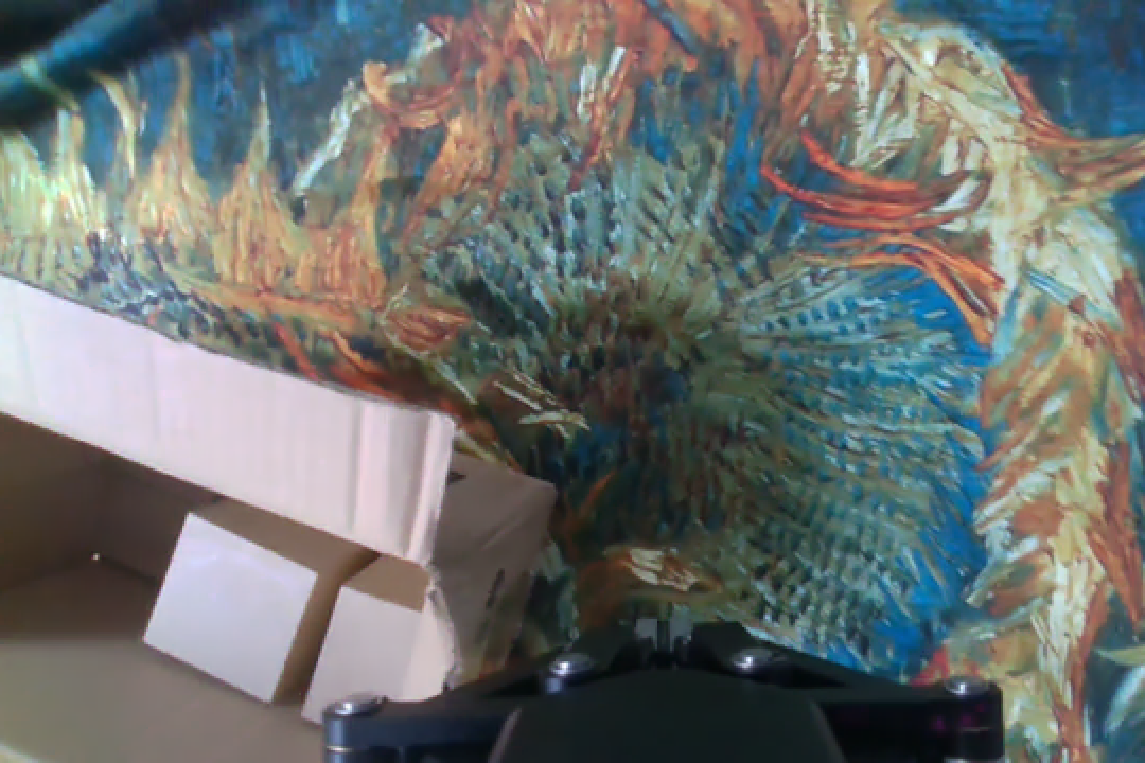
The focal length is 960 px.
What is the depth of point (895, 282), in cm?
41.0
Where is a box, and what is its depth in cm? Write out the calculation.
Position in the image: (257, 573)
Opposite edges: (175, 557), (326, 630)
Size in the image = sqrt((326 - 175)^2 + (630 - 557)^2) = 168 px
Physical size ≈ 6.6 cm
Depth = focal length * physical size / size in the image = 960 * 6.6 / 168 = 37.7 cm
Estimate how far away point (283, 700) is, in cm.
38.8
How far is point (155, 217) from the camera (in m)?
0.45
